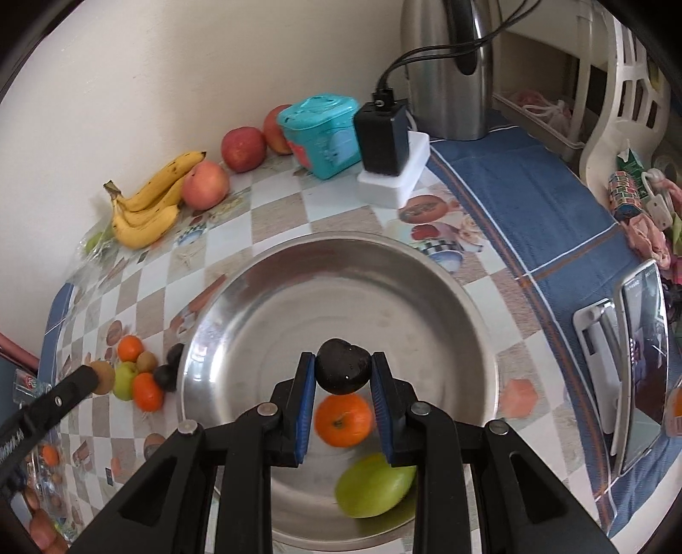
Estimate depth: the dark fruit near (343, 372). Measure in cm.
Approximately 11.0 cm.
Pixel (135, 356) from pixel (427, 82), distance? Measure in cm.
Approximately 48.8 cm.
What depth would a depth sensor at the camera report for pixel (440, 390)? Measure in cm.
Approximately 16.0 cm.
which is deeper pixel (137, 175) or pixel (514, 165)
Pixel (137, 175).
Estimate depth: pixel (135, 356). Measure in cm.
Approximately 22.2 cm.
Camera-to-pixel (427, 82) range? Measure in cm.
Approximately 24.4 cm.
